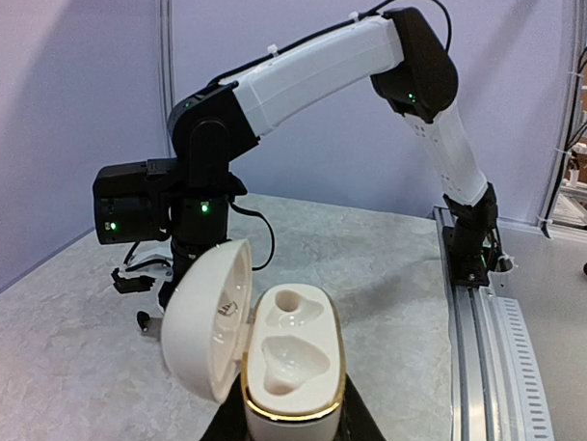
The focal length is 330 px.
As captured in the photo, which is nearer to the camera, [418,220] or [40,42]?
[40,42]

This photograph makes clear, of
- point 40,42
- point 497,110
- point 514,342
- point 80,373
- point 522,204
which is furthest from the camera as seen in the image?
point 522,204

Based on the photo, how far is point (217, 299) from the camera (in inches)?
3.04

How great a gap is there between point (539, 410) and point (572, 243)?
533 millimetres

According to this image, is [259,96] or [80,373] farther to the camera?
[80,373]

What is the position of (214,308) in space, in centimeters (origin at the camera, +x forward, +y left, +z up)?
(7.5, 1.9, -2.1)

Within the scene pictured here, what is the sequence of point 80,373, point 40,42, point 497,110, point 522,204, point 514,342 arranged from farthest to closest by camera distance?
point 522,204, point 497,110, point 40,42, point 514,342, point 80,373

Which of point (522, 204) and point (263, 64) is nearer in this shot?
point (263, 64)

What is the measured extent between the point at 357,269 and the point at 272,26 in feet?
1.93

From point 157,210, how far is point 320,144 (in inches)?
22.56

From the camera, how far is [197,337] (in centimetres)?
7.1

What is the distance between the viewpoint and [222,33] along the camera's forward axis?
0.73m

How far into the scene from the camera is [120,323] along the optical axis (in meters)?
0.40

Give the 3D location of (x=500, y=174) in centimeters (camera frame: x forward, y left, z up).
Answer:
(66.3, -48.7, 10.8)

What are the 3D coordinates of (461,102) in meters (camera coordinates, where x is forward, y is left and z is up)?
(0.634, -0.374, 0.261)

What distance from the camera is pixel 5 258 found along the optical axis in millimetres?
451

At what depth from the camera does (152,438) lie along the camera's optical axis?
25.5cm

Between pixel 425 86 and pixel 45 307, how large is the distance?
0.60 meters

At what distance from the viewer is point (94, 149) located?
643 millimetres

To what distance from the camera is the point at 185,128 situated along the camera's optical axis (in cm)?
24.0

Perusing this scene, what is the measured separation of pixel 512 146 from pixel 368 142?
0.35 m

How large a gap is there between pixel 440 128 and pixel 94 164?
2.298 ft

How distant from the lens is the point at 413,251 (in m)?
0.58
